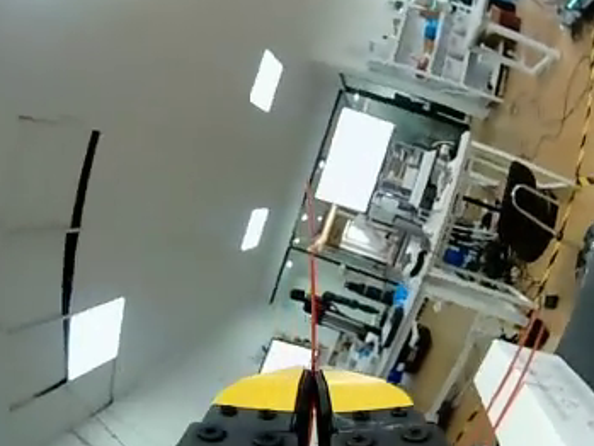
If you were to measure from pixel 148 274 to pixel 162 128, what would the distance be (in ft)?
4.043

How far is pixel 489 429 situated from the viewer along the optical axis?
1571mm

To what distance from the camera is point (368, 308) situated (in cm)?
418.0

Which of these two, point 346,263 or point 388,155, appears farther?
point 346,263

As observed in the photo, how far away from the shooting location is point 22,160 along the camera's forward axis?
4.386 ft

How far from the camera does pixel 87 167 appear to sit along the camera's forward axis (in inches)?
71.03

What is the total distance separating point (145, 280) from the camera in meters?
2.781

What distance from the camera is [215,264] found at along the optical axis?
4.059 m

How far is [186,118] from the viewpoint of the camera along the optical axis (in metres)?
2.582

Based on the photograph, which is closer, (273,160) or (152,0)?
(152,0)

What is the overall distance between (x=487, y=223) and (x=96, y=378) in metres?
3.500

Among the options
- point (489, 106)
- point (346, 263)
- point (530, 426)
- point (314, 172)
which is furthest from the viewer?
point (314, 172)

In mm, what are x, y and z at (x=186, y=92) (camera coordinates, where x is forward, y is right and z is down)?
(2445, -826, -955)

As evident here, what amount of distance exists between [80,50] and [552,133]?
2.985 metres

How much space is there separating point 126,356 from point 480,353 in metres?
2.891

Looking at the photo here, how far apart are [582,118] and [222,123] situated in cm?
286.3

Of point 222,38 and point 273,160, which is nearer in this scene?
point 222,38

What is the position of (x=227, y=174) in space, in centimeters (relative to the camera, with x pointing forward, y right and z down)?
(356.8, -70.9, -48.8)

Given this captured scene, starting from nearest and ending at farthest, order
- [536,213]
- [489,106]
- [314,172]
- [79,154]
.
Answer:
[536,213] < [79,154] < [489,106] < [314,172]

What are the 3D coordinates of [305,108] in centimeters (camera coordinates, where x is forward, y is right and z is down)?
(496.8, 11.3, -164.6)

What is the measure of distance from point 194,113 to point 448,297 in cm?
223.5

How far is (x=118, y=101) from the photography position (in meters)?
1.838

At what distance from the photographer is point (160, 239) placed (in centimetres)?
282.9
